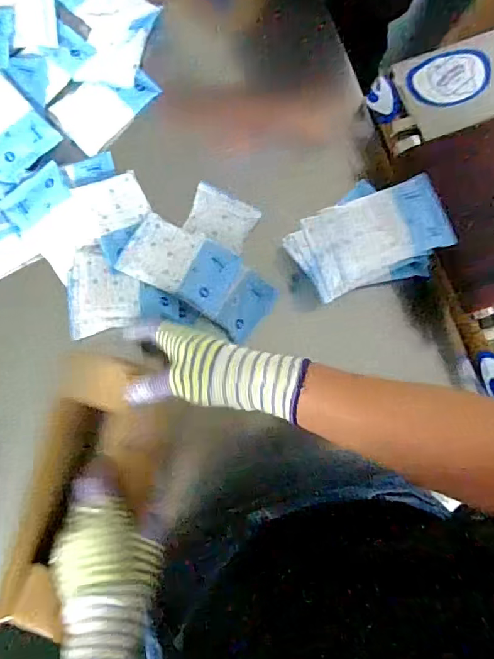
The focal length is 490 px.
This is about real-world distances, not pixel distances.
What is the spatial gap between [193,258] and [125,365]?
0.174 m

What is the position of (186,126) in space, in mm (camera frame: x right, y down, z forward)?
(-128, -421, 998)

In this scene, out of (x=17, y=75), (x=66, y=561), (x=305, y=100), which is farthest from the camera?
(x=305, y=100)

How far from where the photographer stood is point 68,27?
65.0 cm

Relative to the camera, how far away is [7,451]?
0.940 m

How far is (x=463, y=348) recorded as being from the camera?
685 mm

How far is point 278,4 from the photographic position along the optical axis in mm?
851

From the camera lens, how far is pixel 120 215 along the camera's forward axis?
0.612m

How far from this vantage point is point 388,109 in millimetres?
668

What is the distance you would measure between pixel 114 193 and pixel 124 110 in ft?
0.406

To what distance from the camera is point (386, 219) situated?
576 millimetres

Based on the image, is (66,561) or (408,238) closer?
(66,561)

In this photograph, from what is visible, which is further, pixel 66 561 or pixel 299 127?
pixel 299 127

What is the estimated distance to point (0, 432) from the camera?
3.088 feet

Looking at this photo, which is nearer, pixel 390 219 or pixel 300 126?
pixel 390 219

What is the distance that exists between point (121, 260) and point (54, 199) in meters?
0.118

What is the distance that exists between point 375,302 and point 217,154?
0.478m

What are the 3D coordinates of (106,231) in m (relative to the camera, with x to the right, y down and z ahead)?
(-0.179, -0.126, 0.604)

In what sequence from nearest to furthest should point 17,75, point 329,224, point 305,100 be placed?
point 329,224 < point 17,75 < point 305,100

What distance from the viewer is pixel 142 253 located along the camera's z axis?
1.939ft

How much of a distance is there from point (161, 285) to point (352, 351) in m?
0.342

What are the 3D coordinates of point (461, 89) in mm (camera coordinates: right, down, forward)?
(259, -296, 633)

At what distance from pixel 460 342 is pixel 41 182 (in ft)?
1.924
